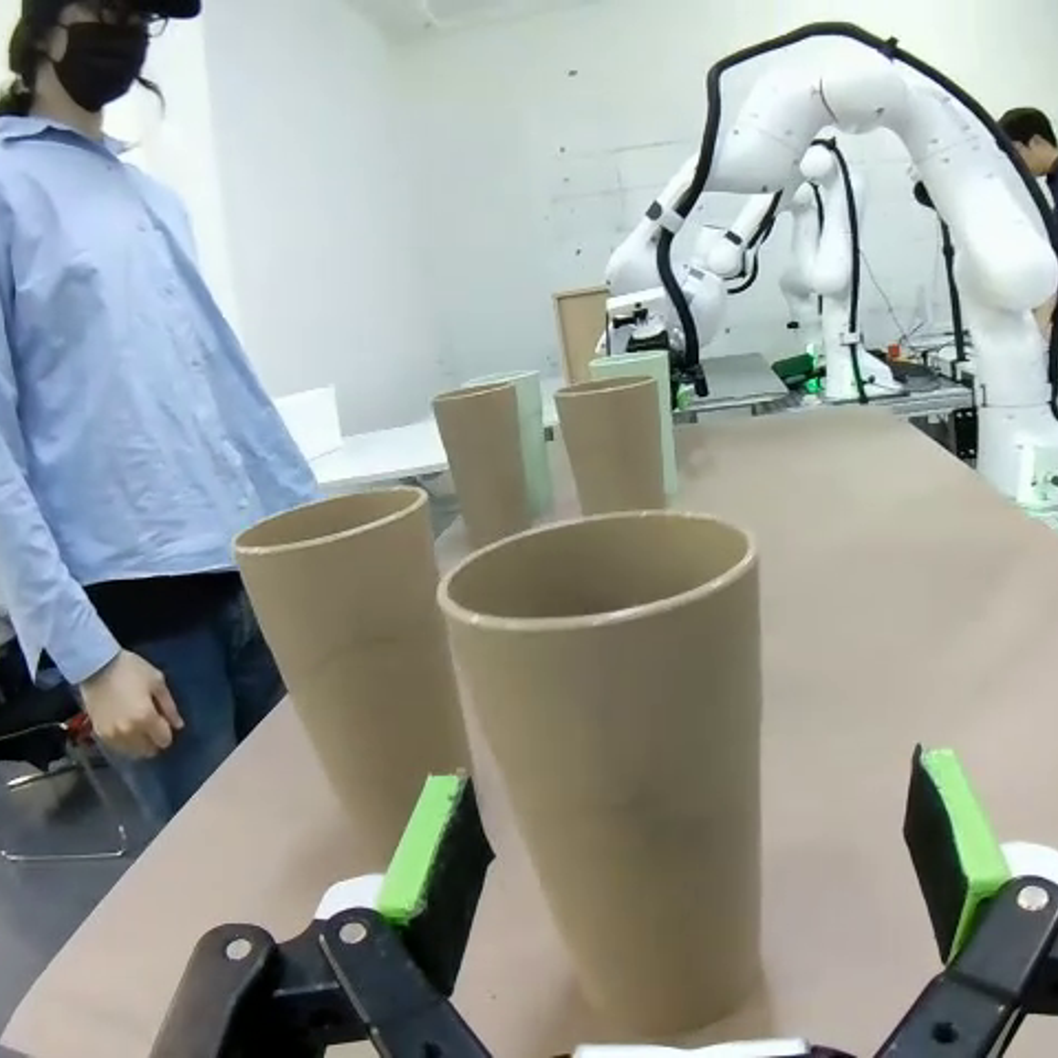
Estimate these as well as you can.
Set the gripper width for the tan-brown cup at [602, 633]: how wide is it (millimeters)? Answer in a sentence. -> I'd put it at 72 mm.
Estimate the camera's range to the tan-brown cup at [602, 633]. (in millimeters) Answer in a sentence. -> I'd estimate 185 mm.
Tell me the distance from the camera to the tan cup at [607, 417]. (in millimeters) Tell me briefly. -> Around 620 mm.
